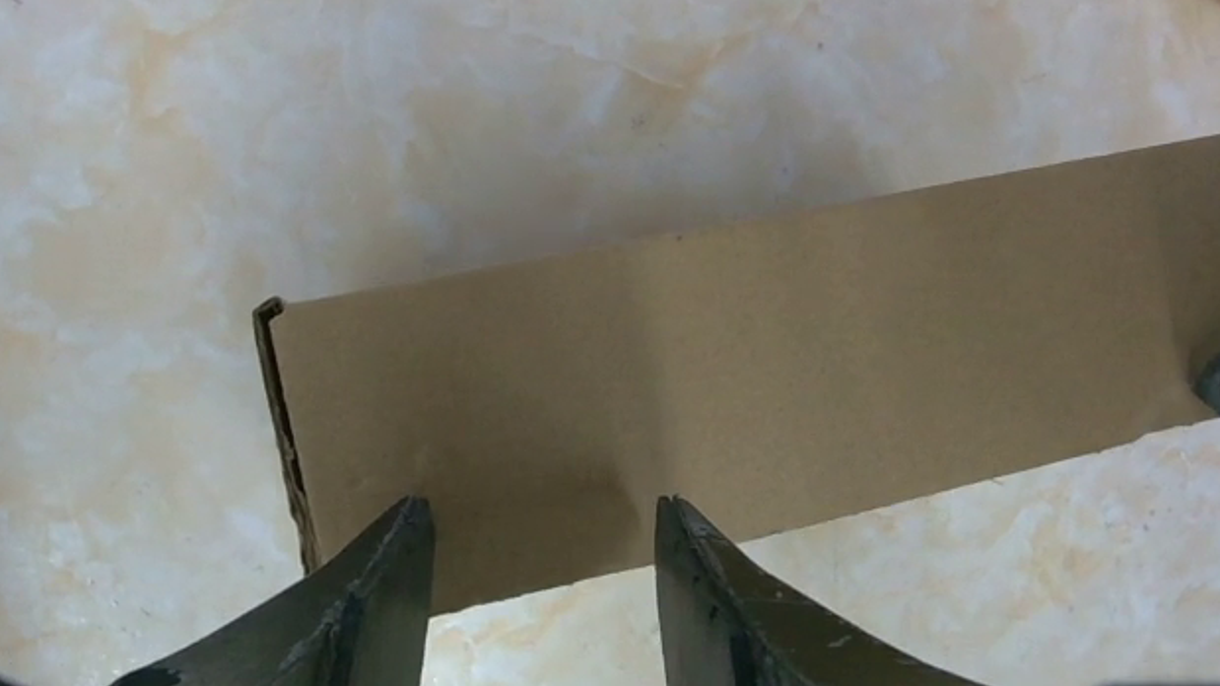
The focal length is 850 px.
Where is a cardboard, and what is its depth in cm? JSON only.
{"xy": [809, 365], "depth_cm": 16.3}
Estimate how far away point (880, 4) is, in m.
0.360
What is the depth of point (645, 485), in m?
0.158
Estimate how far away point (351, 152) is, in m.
0.323
